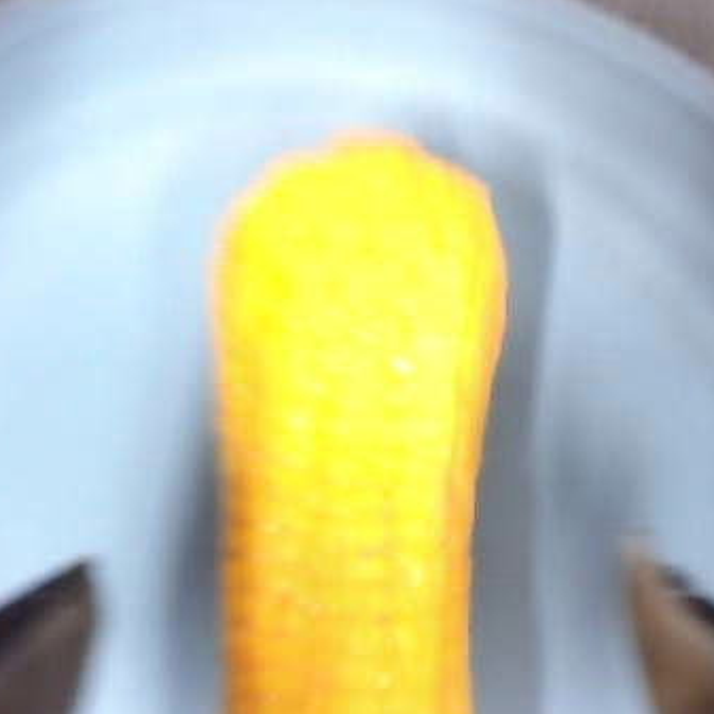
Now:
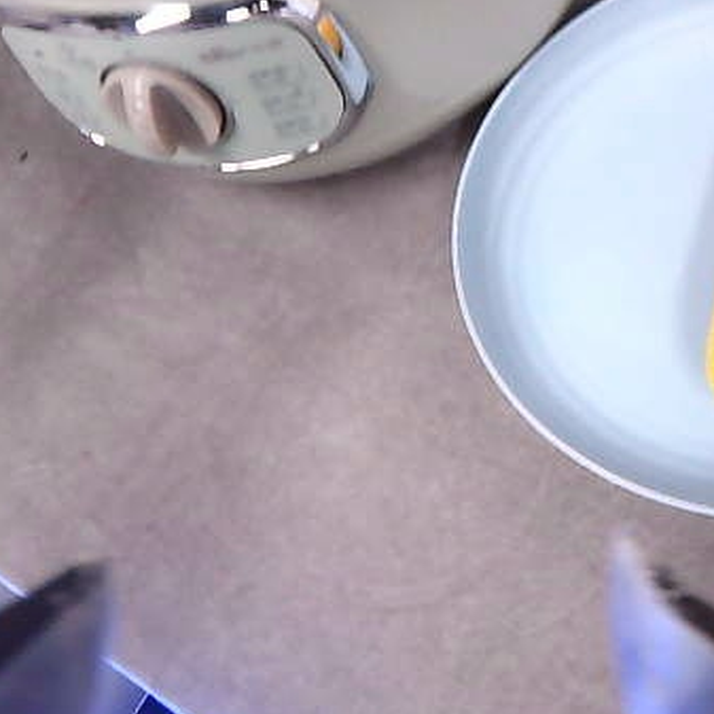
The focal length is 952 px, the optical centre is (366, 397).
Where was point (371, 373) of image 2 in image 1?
out of view
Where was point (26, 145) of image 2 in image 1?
out of view
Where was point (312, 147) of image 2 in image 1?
out of view
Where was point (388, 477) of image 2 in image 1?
out of view
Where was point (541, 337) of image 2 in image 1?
out of view
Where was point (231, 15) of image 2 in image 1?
out of view
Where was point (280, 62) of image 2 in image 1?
out of view
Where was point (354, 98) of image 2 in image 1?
out of view
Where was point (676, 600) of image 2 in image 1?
on the gripper
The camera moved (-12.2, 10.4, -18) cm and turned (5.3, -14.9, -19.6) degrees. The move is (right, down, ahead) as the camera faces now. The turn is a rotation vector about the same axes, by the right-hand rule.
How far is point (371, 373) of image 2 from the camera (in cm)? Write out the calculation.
In image 1: out of view, so can't triangulate
Depth ≈ 35.3 cm
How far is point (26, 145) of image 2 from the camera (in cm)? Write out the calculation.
In image 1: out of view, so can't triangulate
Depth ≈ 43.2 cm
